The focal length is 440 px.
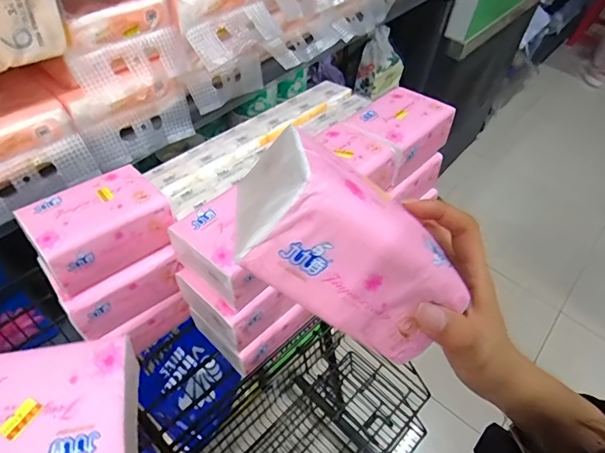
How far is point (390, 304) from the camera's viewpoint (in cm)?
22.1

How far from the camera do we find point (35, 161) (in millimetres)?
521

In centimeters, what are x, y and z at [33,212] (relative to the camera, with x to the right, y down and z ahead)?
(-25.0, -1.3, 41.0)

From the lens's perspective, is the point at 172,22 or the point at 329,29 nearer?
the point at 172,22

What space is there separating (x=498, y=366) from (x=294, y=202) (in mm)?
159

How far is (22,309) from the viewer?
2.126 feet

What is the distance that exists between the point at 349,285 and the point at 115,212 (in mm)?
282

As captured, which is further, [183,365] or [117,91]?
[183,365]

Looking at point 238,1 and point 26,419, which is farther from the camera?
point 238,1

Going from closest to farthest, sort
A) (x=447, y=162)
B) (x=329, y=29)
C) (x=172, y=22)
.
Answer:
(x=172, y=22) → (x=329, y=29) → (x=447, y=162)

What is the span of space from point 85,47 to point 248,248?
17.72 inches

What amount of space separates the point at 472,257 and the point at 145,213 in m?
0.29

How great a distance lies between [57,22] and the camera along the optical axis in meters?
0.47

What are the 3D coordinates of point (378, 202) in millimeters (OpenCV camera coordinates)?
(39, -12, 223)

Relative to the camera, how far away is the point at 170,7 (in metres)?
0.56

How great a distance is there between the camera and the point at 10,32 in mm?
439

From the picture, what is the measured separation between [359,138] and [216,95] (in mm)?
284

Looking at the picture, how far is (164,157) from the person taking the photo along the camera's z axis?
3.209 feet

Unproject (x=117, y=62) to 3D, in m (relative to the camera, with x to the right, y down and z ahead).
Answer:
(-0.227, -0.202, 0.541)

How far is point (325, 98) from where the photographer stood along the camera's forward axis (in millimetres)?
603

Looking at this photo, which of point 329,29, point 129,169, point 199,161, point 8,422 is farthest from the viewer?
point 329,29

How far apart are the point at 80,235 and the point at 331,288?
0.27 metres

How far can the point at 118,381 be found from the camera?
272 millimetres
